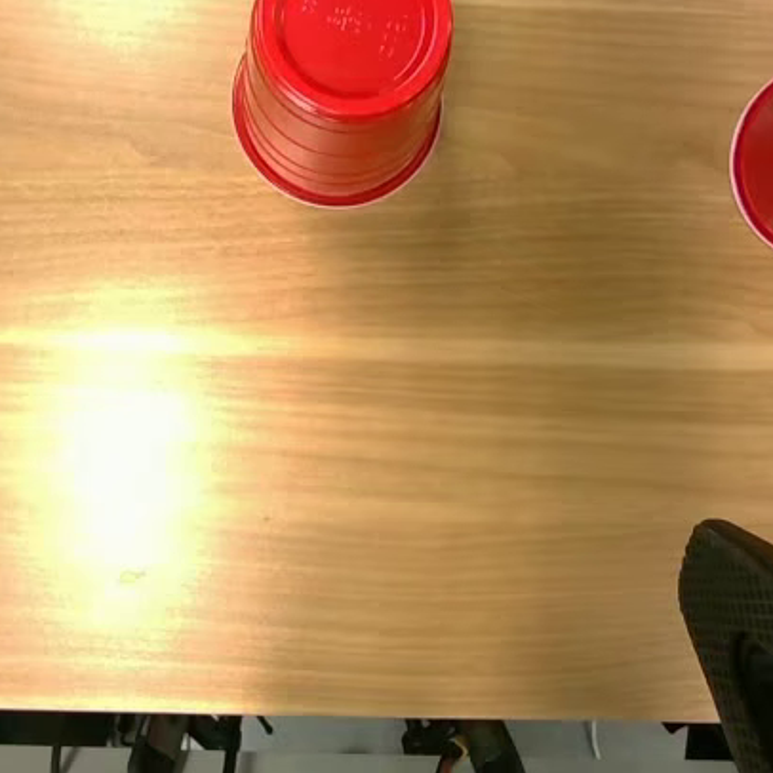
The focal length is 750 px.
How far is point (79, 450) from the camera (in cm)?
34.7
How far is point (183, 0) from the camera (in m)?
0.34
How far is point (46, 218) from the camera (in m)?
0.34
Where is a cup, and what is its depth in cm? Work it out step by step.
Position in the image: (341, 71)
Edge pixels: (247, 49), (444, 77)
Size in pixels = sqrt((444 - 247)^2 + (77 - 49)^2) = 199 px
Actual size ≈ 6.4 cm
Depth = focal length * actual size / size in pixels = 750 * 6.4 / 199 = 24.1 cm
